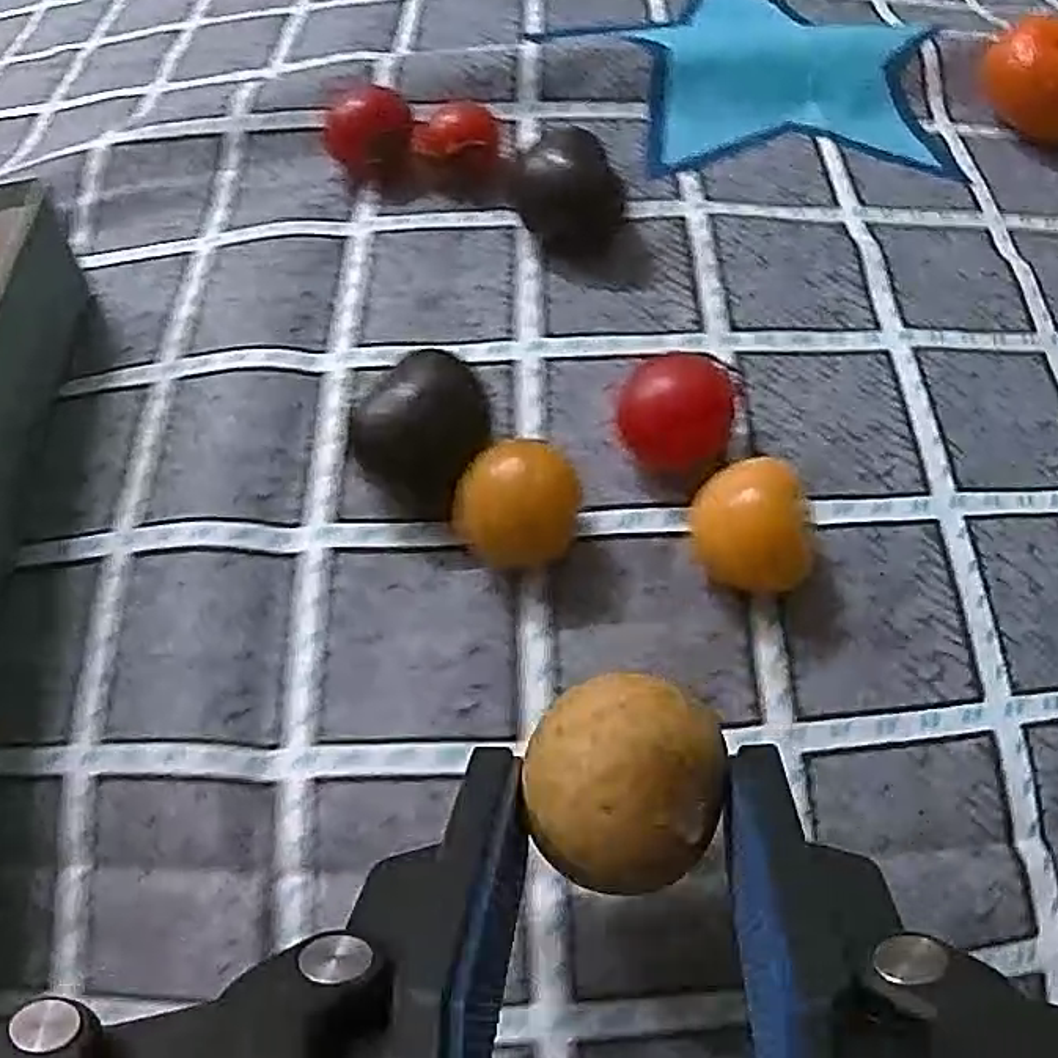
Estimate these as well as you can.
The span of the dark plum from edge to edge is 0.9 in.
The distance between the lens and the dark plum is 7.8 in.
